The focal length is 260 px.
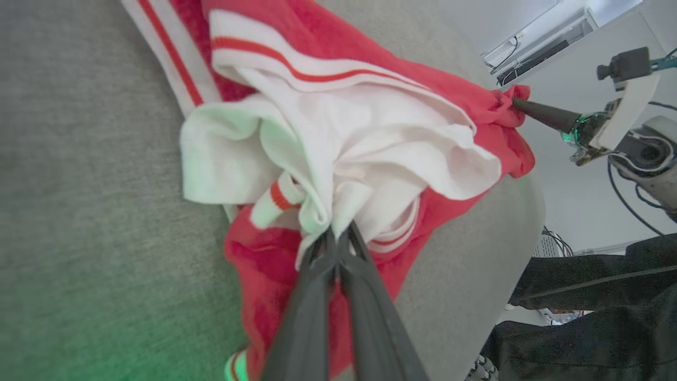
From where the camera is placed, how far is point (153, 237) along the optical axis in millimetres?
81

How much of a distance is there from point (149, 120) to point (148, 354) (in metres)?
0.07

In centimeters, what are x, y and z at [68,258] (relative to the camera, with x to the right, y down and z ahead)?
(-7.4, 2.2, 6.9)

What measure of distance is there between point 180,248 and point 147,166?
1.16 inches

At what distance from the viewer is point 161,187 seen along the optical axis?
0.09 metres

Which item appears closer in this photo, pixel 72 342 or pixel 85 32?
pixel 72 342

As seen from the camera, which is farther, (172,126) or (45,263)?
(172,126)

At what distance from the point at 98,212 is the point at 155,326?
38 mm

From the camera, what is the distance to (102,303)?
0.230ft

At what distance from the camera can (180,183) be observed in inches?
3.53

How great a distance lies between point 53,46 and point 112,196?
5.6 centimetres

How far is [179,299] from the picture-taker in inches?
3.16

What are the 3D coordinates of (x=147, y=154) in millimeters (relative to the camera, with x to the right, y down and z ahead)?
(-64, -8, 87)

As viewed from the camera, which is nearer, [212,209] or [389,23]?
[212,209]

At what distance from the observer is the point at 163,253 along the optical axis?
81mm

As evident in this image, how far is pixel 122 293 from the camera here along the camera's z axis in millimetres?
73

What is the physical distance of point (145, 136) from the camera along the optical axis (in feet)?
0.29
